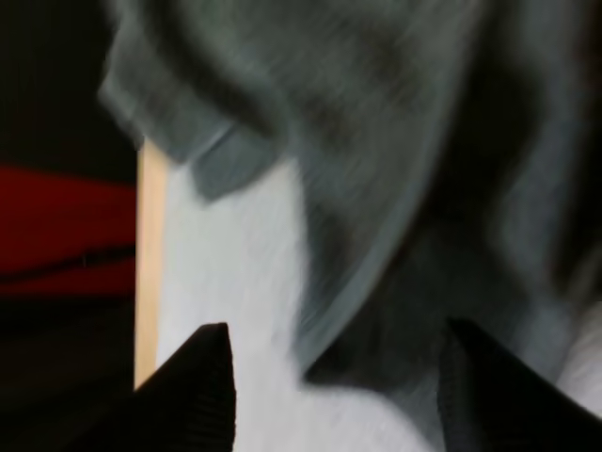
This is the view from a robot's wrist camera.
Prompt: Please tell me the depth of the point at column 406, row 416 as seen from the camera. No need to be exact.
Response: That's 0.20 m.

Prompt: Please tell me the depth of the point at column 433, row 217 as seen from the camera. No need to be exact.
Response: That's 0.16 m.

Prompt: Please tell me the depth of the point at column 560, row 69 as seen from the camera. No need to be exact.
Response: That's 0.12 m.

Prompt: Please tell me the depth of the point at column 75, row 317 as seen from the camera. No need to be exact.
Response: That's 1.20 m.

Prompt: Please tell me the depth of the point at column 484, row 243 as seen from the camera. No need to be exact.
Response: That's 0.15 m.

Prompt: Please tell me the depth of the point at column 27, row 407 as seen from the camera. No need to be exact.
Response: That's 1.09 m.

